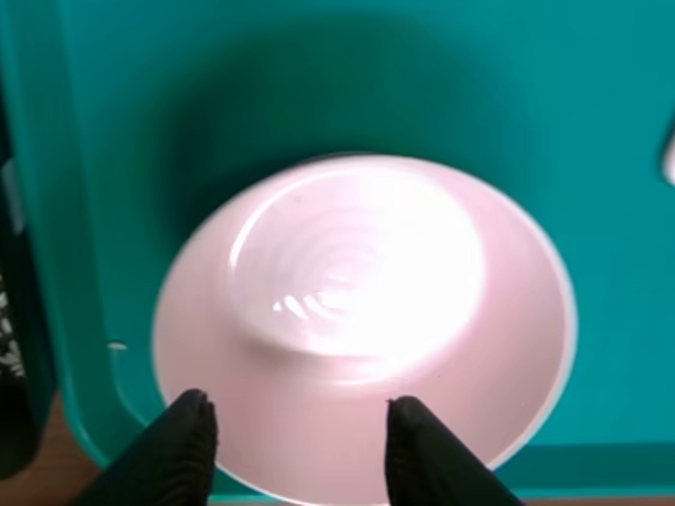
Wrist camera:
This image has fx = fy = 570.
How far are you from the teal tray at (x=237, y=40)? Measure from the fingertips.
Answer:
I estimate 122mm.
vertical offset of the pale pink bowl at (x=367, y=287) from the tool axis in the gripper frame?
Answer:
You'd move 40mm down.
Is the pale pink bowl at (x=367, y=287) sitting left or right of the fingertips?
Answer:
Going by the photo, right.
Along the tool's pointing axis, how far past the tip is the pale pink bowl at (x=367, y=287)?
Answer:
The pale pink bowl at (x=367, y=287): 103mm.
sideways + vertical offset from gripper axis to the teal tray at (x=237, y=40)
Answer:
Move the gripper 20mm left and 45mm up.
